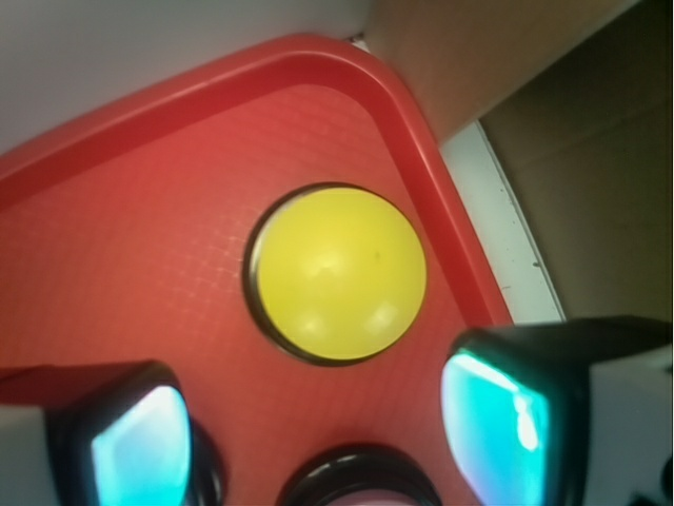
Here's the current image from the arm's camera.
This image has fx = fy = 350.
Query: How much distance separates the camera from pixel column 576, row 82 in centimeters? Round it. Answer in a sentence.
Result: In this image, the depth of pixel column 576, row 82 is roughly 13 centimeters.
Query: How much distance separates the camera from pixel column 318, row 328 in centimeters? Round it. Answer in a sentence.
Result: In this image, the depth of pixel column 318, row 328 is roughly 13 centimeters.
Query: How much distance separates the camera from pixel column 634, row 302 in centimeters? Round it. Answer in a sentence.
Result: In this image, the depth of pixel column 634, row 302 is roughly 15 centimeters.
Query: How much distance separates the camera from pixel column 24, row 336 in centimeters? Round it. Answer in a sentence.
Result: In this image, the depth of pixel column 24, row 336 is roughly 15 centimeters.
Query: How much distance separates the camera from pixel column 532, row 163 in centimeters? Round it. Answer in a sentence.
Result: In this image, the depth of pixel column 532, row 163 is roughly 17 centimeters.
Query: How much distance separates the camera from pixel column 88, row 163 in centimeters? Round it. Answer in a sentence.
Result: In this image, the depth of pixel column 88, row 163 is roughly 16 centimeters.
